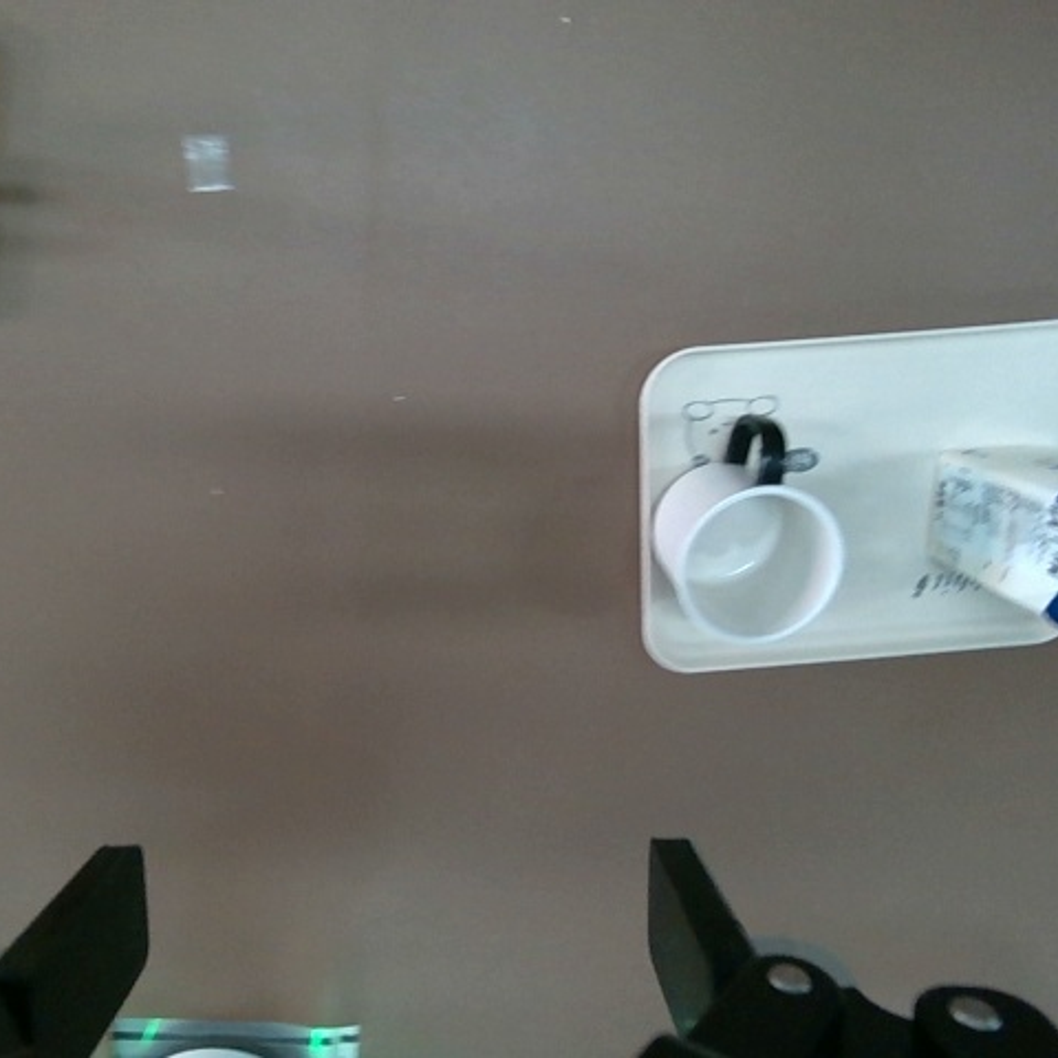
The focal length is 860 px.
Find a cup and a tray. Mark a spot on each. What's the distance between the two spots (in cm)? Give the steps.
Cup: at (750, 552), depth ~ 56.7 cm
Tray: at (878, 402), depth ~ 53.8 cm
Offset in the image plane ~ 11.9 cm
Depth offset = 56.7 - 53.8 = 2.9 cm
Distance = sqrt(offset in the image plane**2 + depth offset**2) = sqrt(11.9**2 + 2.9**2) = 12.2 cm
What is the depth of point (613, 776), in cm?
61.5
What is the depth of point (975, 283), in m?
0.518
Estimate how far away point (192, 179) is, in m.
0.490
